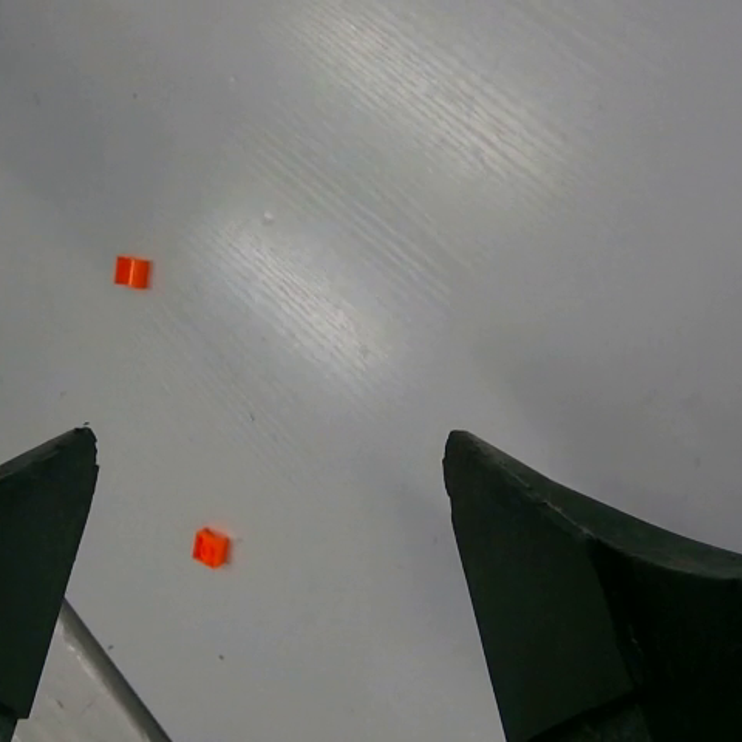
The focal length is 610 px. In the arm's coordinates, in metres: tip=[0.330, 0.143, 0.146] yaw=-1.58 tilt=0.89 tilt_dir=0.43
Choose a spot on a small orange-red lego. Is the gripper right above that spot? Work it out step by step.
Small orange-red lego: at (209, 544)
Where the gripper would land: (424, 385)
Gap right in the image ≈ -0.114 m
Gap up in the image ≈ -0.092 m
Image right, in the arm's axes = (cos(yaw), sin(yaw)) = (cos(-1.58), sin(-1.58)) = (-0.009, -1.000)
Image up, in the arm's axes = (-sin(yaw), cos(yaw)) = (1.000, -0.009)
Move = gap right × image right + gap up × image up = -0.114 × (-0.009, -1.000) + (-0.092) × (1.000, -0.009) = (-0.091, 0.115) m
New position = tip + move = (0.330, 0.143) + (-0.091, 0.115) = (0.239, 0.258) m
Length of the move = √((-0.091)² + 0.115²) = 0.147 m
Lined up (within 0.02 m)? 0.147 ≥ 0.02, so no
